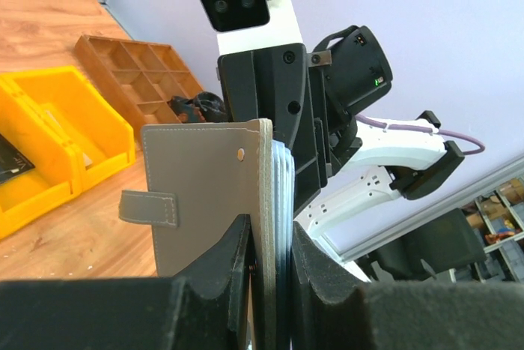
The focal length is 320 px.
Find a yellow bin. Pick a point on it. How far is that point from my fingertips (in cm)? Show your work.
Where the fingertips would meet: at (272, 223), depth ≈ 14.9 cm
Yellow bin: at (62, 97), depth ≈ 53.9 cm
Ahead = object depth - fingertip depth = 53.9 - 14.9 = 39.0 cm
Right of the fingertips ≈ -35.6 cm
Down from the fingertips ≈ -16.2 cm
Total distance = √(ahead² + right² + down²) = √(39.0² + (-35.6)² + (-16.2)²) = 55.2 cm
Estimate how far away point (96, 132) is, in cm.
55.1
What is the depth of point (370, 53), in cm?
27.3
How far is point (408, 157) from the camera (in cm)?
45.3
